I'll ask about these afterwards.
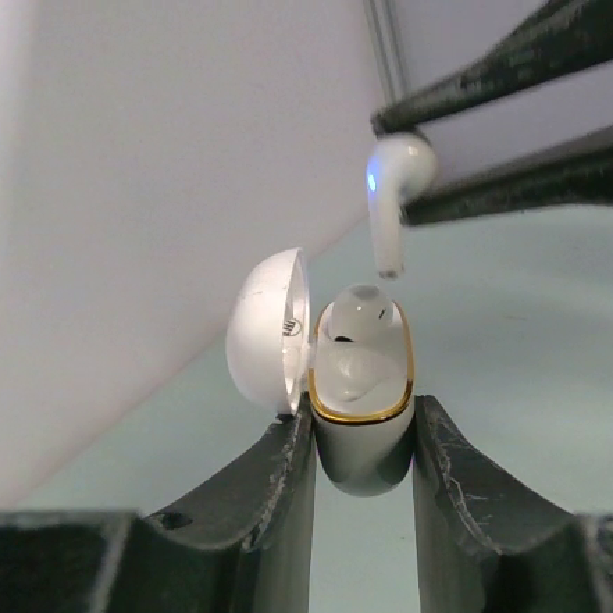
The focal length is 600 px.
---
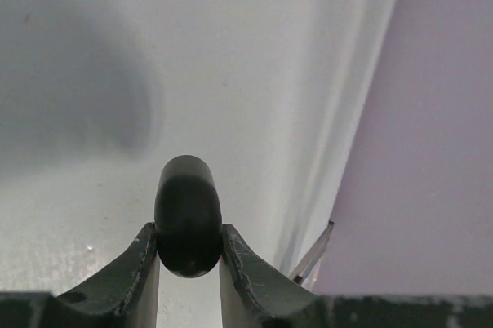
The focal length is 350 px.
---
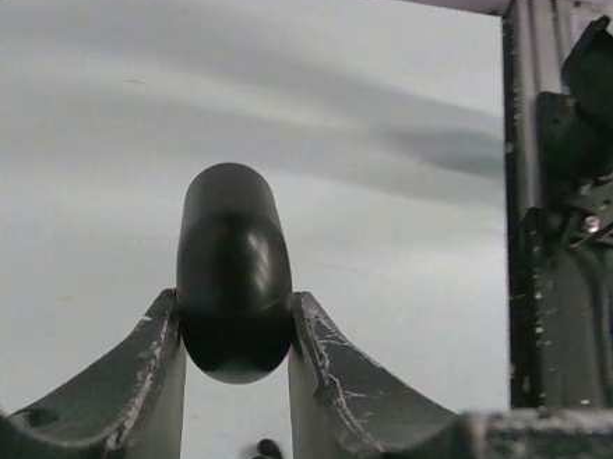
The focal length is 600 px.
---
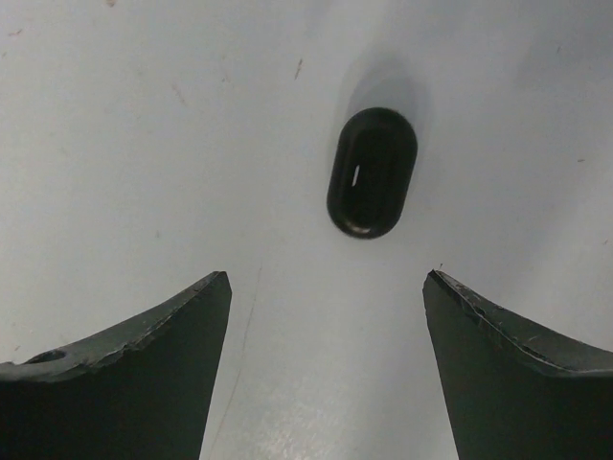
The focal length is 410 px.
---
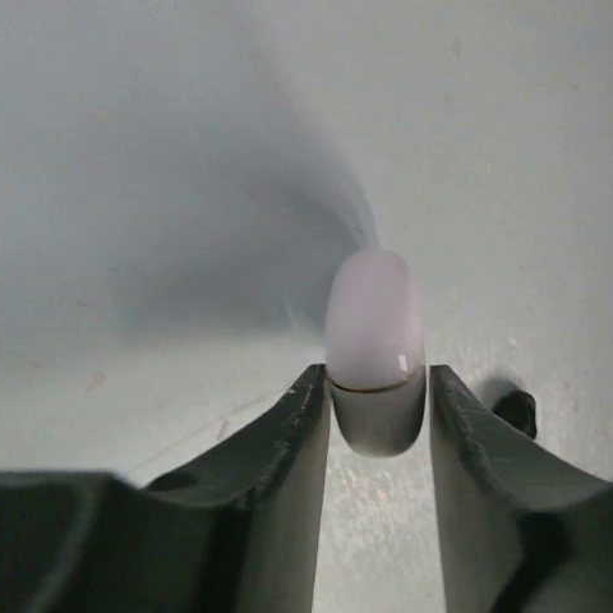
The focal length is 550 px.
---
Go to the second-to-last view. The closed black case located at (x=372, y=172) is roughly 39 mm across.
